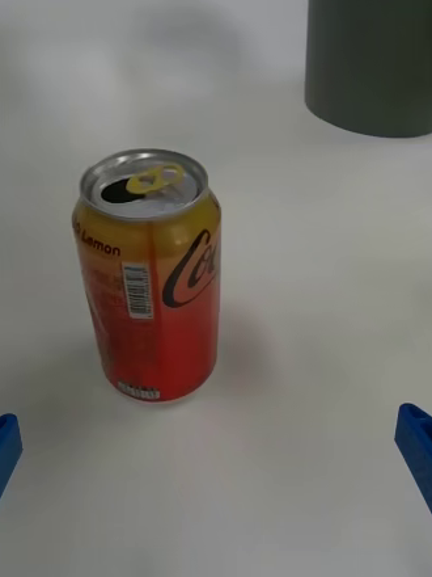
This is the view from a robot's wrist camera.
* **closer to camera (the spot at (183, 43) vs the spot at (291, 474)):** The spot at (291, 474).
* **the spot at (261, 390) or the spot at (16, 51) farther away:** The spot at (16, 51).
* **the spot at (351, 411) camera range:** 28.7 cm.
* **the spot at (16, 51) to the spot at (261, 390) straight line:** 58.3 cm.
